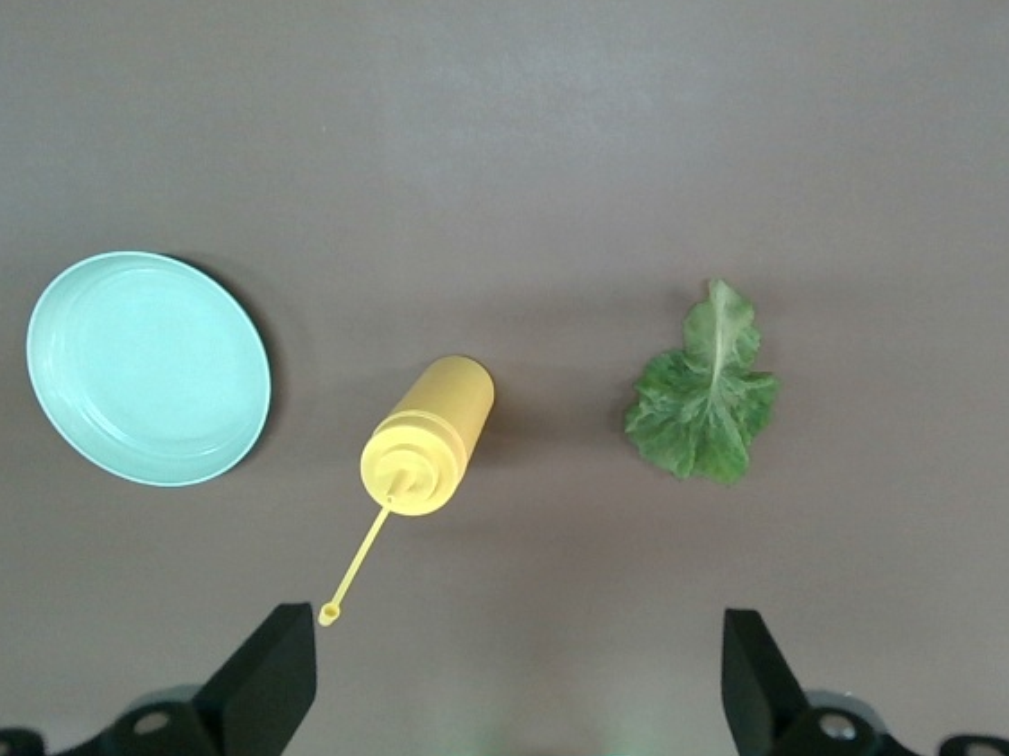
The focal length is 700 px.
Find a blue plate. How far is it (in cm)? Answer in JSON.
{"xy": [149, 378], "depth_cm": 58.2}
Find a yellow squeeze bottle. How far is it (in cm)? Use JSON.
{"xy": [417, 453], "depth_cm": 41.5}
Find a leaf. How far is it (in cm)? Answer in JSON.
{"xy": [701, 408], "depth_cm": 56.4}
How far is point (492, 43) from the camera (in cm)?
51.0
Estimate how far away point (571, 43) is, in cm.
50.8
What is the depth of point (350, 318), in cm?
56.9
